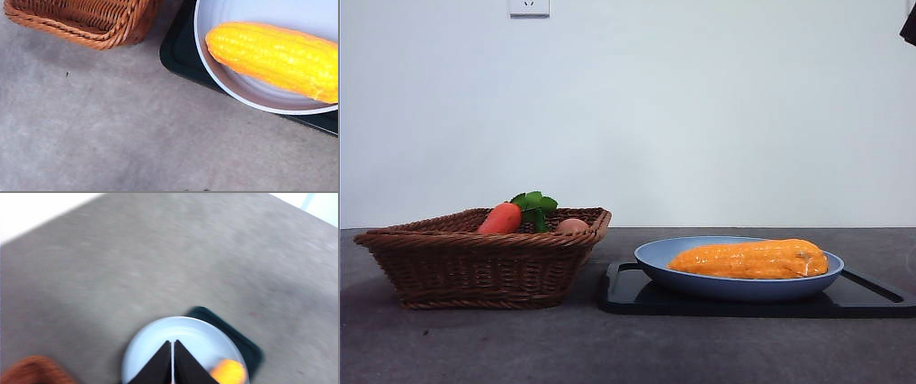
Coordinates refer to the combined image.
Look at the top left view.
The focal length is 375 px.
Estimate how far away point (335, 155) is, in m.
0.285
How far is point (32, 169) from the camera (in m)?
0.406
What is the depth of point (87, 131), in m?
0.391
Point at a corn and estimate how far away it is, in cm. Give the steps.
Position in the image: (285, 60)
Opposite edges: (275, 86), (293, 30)
Apparent size = √((293 - 275)² + (86 - 30)²) = 59 px
True size ≈ 4.5 cm
Distance = focal length · true size / apparent size = 375 · 4.5 / 59 = 28.6 cm
